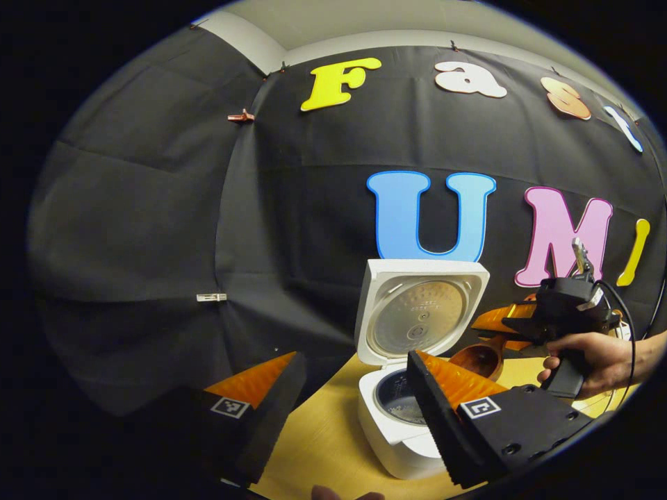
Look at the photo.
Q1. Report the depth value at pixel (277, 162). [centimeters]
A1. Around 67.6 cm

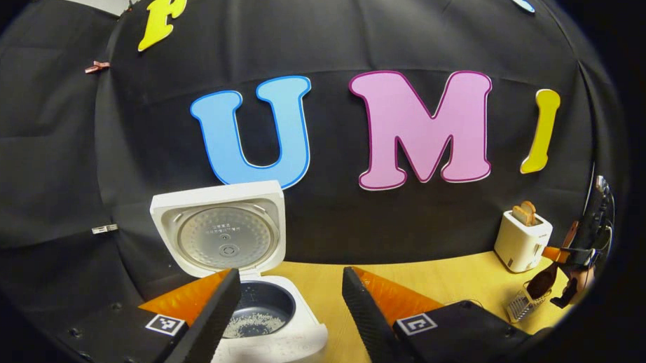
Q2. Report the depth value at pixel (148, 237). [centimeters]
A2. Around 65.3 cm

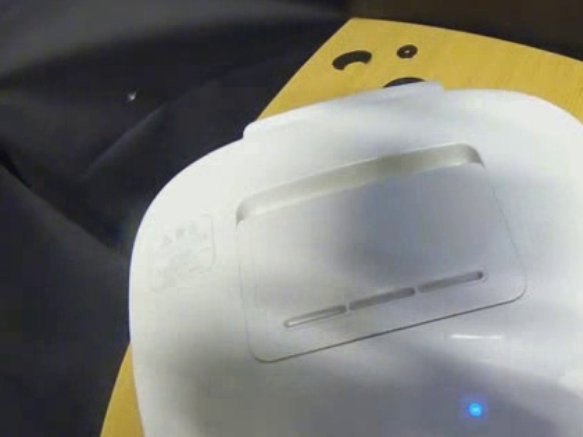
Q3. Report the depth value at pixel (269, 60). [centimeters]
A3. Around 61.3 cm

